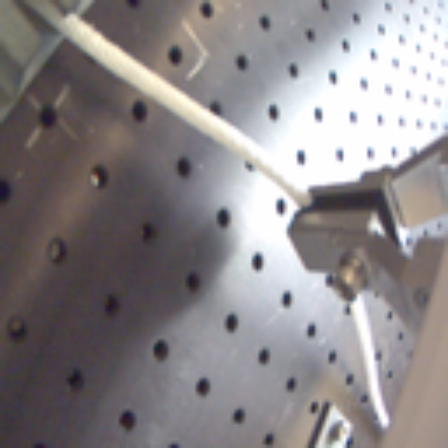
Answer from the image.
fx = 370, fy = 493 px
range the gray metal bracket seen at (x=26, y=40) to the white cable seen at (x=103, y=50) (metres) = 0.031
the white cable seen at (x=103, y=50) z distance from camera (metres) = 0.110
